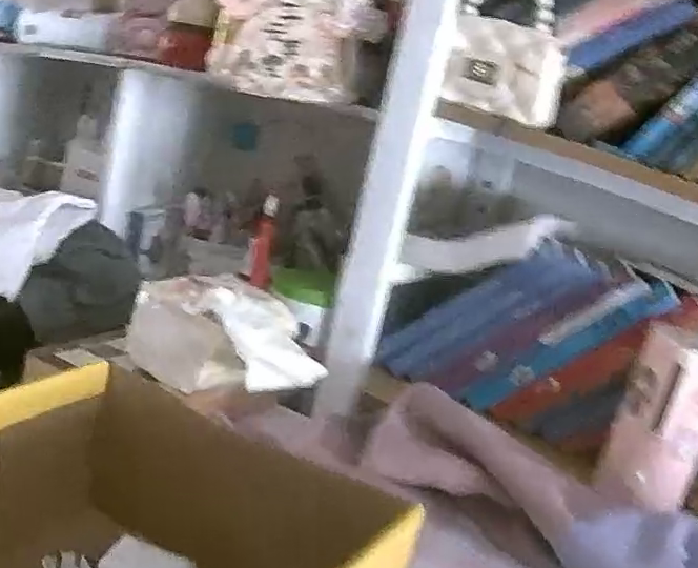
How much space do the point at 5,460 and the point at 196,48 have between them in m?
0.59

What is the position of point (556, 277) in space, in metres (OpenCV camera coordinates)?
(0.199, -0.010, 0.742)

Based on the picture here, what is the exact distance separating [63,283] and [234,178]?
0.38 metres

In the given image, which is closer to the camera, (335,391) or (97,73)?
(335,391)

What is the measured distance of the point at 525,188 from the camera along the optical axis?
93.7 cm

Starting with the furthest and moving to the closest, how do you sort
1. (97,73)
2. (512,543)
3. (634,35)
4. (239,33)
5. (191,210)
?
(97,73) > (191,210) > (239,33) > (634,35) > (512,543)

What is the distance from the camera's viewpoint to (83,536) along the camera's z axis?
497 mm

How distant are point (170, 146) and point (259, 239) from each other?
1.046 ft

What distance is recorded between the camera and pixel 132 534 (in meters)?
0.51

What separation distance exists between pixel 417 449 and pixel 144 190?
58.3 cm

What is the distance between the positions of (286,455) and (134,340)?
263 millimetres

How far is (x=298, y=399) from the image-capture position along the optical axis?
0.80 m

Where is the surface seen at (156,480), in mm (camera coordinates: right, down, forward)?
(-128, 127, 497)

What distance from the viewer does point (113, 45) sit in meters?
0.99

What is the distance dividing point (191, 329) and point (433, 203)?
1.155 ft

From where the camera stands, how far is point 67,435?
1.600 ft

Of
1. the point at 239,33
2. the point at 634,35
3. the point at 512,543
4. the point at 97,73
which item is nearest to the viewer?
the point at 512,543

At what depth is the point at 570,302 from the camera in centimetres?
73.5

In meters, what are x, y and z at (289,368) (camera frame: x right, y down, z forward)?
(-0.048, 0.068, 0.631)

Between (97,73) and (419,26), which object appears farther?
(97,73)

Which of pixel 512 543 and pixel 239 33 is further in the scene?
pixel 239 33

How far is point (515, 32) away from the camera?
2.195 feet

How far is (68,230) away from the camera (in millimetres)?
835
